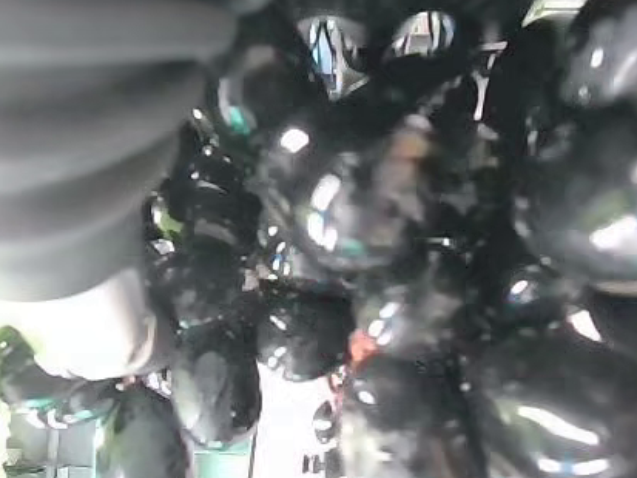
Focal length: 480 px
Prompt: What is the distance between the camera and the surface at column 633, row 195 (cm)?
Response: 5.7

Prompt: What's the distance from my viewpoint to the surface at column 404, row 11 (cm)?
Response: 8.2

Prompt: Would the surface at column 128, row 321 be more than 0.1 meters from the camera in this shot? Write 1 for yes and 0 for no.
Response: 0

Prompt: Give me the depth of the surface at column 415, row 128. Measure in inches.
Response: 2.9

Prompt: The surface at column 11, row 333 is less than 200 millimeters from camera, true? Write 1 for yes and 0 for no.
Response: 1

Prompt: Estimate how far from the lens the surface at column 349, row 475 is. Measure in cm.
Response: 7.4

